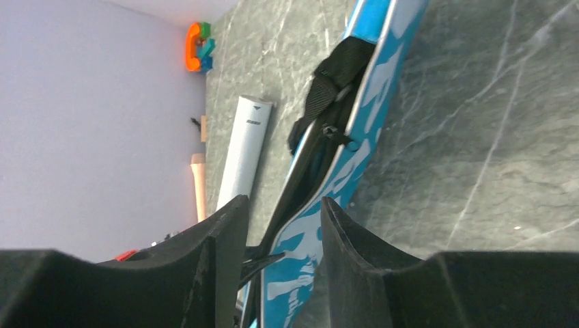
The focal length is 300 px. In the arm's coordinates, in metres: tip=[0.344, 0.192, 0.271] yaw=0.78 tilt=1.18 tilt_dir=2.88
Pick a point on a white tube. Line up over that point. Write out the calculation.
White tube: pixel (254, 107)
Going straight down, the gripper lands at: (478, 188)
Gap right in the picture: about -0.354 m
Gap up in the picture: about 0.142 m
Picture right, in the arm's axes = (cos(yaw), sin(yaw)) = (cos(0.78), sin(0.78)) = (0.711, 0.703)
Picture up, in the arm's axes = (-sin(yaw), cos(yaw)) = (-0.703, 0.711)
Move = gap right * picture right + gap up * picture up = -0.354 * (0.711, 0.703) + 0.142 * (-0.703, 0.711) = (-0.352, -0.148) m
Goal = tip + move = (0.344, 0.192) + (-0.352, -0.148) = (-0.008, 0.044) m
Length of the move = sqrt((-0.352)^2 + (-0.148)^2) = 0.382 m
Lined up to begin with (within 0.02 m)? 0.382 >= 0.02, so no
